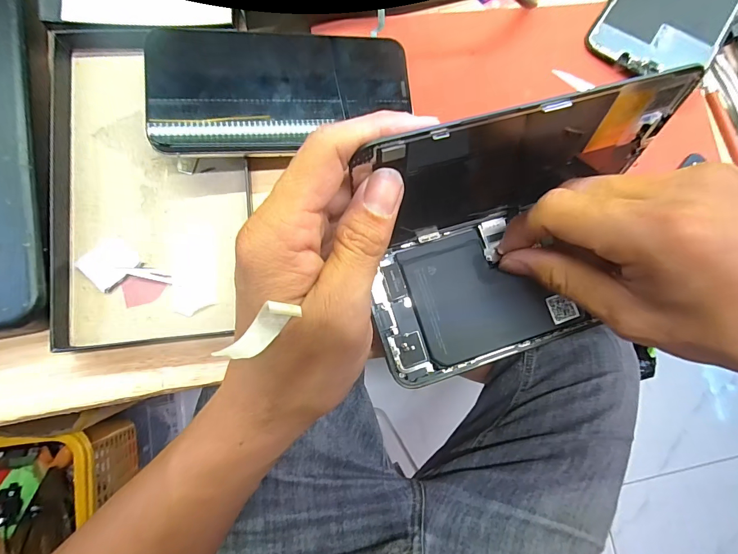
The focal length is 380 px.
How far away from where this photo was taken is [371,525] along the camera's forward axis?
0.341 meters

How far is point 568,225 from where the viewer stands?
0.522 feet

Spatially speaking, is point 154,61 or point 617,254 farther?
point 154,61

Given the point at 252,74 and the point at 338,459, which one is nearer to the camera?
the point at 252,74

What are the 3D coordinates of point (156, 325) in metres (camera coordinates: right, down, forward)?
(-0.113, 0.026, 0.202)

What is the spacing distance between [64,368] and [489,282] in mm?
230

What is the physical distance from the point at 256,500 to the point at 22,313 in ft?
0.718

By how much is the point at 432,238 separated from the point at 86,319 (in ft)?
0.621

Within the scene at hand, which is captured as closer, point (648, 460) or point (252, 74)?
point (252, 74)

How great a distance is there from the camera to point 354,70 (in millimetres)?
213

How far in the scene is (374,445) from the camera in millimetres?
382

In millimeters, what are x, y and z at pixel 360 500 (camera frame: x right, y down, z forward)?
(-8, 201, 341)

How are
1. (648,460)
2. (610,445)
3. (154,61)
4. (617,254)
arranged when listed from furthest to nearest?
(648,460) > (610,445) > (154,61) > (617,254)

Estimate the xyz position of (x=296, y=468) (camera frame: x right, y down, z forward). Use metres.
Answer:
(-0.061, 0.162, 0.319)

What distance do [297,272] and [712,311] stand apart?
151 mm

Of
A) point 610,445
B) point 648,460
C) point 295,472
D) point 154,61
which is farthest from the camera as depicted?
point 648,460

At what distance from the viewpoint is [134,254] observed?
0.205 meters

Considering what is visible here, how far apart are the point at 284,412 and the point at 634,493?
1.155 m

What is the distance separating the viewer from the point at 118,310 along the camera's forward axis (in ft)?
0.664

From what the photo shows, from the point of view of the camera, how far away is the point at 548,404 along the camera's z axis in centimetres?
42.7

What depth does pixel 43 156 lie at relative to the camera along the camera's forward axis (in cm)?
19.3

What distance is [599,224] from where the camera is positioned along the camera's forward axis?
0.487ft

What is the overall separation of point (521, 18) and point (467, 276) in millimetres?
175
